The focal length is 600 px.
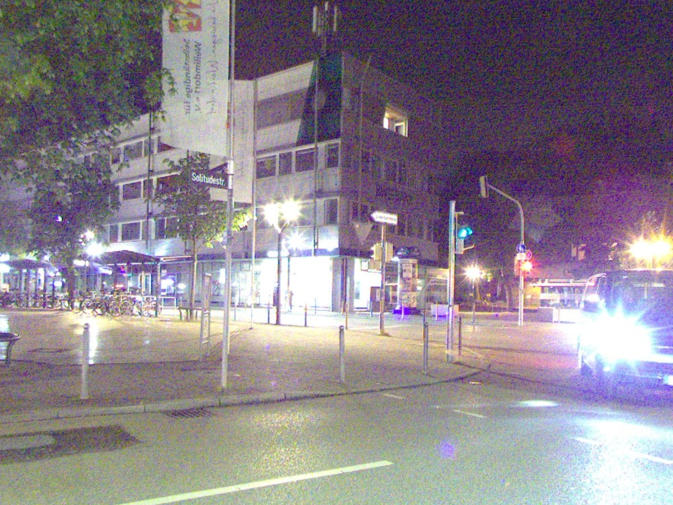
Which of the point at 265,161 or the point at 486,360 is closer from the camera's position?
the point at 486,360

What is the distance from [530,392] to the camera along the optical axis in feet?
29.8

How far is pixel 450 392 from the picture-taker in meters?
8.81

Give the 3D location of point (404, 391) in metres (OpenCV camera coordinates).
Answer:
(0.98, 1.95, 8.79)

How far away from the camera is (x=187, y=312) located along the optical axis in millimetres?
22330

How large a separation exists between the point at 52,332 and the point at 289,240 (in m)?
26.3

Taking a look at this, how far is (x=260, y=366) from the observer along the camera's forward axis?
413 inches

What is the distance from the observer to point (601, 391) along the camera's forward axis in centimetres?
935

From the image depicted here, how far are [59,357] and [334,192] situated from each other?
29.7 meters

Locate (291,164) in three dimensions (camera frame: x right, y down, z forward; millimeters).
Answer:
(-3177, -5755, 41245)

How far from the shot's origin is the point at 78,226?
94.6ft

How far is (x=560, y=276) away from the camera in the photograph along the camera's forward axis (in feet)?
185

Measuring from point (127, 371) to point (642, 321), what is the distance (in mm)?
7592

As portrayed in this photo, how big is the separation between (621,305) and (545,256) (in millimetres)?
41345

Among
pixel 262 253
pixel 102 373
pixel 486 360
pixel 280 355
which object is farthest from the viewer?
pixel 262 253

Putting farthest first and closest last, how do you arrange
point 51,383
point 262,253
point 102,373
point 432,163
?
point 432,163
point 262,253
point 102,373
point 51,383

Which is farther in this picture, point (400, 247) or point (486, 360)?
point (400, 247)

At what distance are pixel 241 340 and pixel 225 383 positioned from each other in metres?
6.20

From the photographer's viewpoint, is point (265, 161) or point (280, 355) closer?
point (280, 355)

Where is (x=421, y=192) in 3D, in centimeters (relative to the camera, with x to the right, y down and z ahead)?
(638, -443, 4726)

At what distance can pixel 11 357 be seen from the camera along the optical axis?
32.1 feet

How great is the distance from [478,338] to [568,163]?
54.0 metres

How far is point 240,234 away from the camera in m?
42.7
